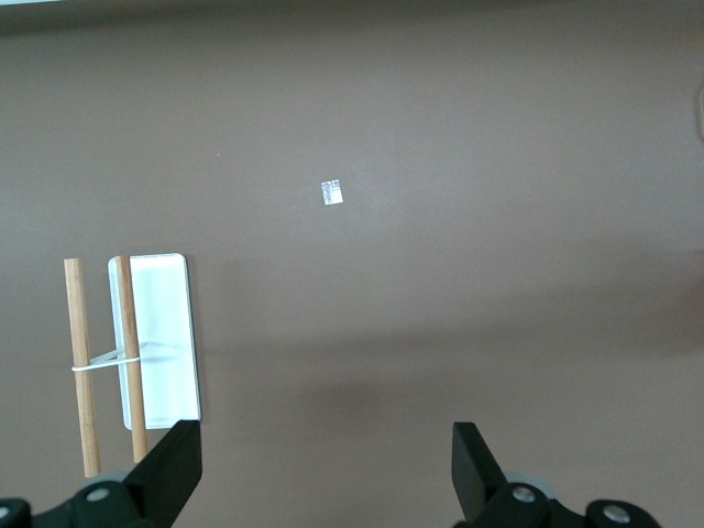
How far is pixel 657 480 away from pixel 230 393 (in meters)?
0.595

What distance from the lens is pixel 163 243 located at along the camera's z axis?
23.04 inches

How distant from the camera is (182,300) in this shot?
0.582m

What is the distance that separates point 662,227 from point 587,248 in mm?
102

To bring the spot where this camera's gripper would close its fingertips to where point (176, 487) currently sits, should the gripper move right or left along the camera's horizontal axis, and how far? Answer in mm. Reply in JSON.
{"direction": "left", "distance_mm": 44}

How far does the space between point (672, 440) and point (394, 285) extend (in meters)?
0.431

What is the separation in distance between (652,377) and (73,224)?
821 mm

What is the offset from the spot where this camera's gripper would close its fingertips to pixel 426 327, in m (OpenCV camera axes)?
(0.106, 0.017, 0.413)

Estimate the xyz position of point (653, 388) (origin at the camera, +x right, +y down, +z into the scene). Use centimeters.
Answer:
(40.3, 16.2, 57.0)

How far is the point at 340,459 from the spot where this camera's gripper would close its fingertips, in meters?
0.471

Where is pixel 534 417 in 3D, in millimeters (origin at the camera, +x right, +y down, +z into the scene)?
(243, 203, 578)

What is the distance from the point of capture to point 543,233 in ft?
1.859

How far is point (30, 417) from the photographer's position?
603 mm

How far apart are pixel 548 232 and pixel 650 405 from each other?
0.273 metres

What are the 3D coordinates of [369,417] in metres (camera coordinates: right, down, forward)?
(0.019, 0.205, 0.586)

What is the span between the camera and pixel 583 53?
1.818 feet

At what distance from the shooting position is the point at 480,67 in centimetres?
56.0

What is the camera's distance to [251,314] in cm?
58.5

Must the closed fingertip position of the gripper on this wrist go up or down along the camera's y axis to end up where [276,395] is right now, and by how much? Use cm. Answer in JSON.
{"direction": "down", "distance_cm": 11.3}

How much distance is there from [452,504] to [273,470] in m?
0.254

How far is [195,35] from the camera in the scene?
0.571 metres

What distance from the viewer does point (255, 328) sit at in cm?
58.6
